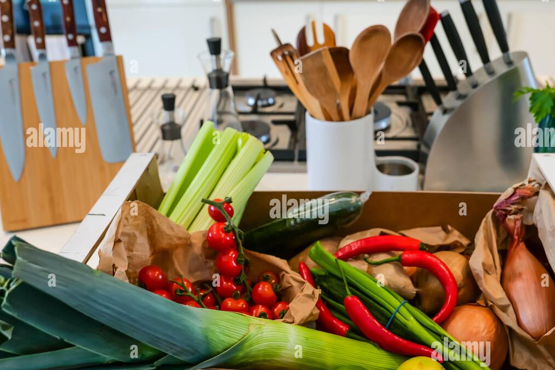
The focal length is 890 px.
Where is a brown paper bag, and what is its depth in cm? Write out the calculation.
Position in the image: (188, 256)
Endpoints: (107, 231), (318, 297)
Apparent span = sqrt((318 - 107)^2 + (297 - 231)^2) = 221 px
Real span: about 21.3 cm
Distance from the camera = focal length * real span / apparent span = 890 * 21.3 / 221 = 85.8 cm
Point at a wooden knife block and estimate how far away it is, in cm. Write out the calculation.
Position in the image: (43, 171)
Endpoints: (43, 225), (62, 61)
Apparent span = sqrt((62 - 43)^2 + (225 - 61)^2) = 165 px
Real span: about 21.5 cm
Distance from the camera = focal length * real span / apparent span = 890 * 21.5 / 165 = 116.0 cm
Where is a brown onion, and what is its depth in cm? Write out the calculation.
Position in the image: (530, 291)
Endpoints: (513, 244), (544, 334)
Apparent span = sqrt((544 - 513)^2 + (334 - 244)^2) = 95 px
Real span: about 9.0 cm
Distance from the camera = focal length * real span / apparent span = 890 * 9.0 / 95 = 84.3 cm
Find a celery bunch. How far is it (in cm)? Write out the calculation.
Position in the image: (215, 175)
Endpoints: (170, 218), (255, 138)
Apparent span = sqrt((255 - 170)^2 + (218 - 138)^2) = 117 px
Real span: about 12.7 cm
Distance from the camera = focal length * real span / apparent span = 890 * 12.7 / 117 = 96.6 cm
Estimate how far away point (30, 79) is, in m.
1.115
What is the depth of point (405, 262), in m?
0.901
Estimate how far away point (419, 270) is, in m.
0.918
